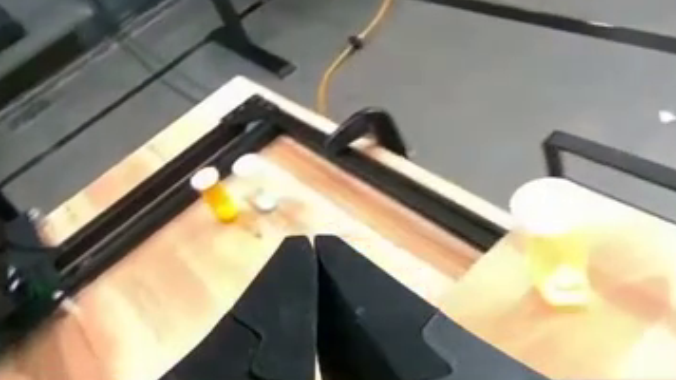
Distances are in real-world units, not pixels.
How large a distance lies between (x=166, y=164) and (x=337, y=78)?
5.616ft

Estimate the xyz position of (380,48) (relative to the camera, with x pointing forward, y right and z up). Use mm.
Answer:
(2452, 163, 562)

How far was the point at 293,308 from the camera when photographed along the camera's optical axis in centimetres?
7.6

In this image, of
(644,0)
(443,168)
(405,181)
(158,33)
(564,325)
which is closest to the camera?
(564,325)

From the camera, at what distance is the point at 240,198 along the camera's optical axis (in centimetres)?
67.3

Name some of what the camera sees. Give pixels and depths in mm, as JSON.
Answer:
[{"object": "yellow bottles", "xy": [559, 240], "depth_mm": 266}]

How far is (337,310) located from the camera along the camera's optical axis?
0.084m

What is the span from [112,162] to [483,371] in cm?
261.4

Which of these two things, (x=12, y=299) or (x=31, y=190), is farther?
(x=31, y=190)

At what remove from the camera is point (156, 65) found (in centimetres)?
304.3

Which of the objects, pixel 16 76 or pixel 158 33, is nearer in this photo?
pixel 16 76

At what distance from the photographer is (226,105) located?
82.1 centimetres

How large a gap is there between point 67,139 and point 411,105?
1.670 metres

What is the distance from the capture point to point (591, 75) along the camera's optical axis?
194.4 centimetres

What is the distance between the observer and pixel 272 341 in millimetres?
67

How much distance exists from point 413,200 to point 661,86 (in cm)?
151.4

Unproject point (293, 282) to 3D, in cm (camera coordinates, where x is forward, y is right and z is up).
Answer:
(8.4, -0.6, -1.2)

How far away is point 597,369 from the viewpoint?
0.275 meters
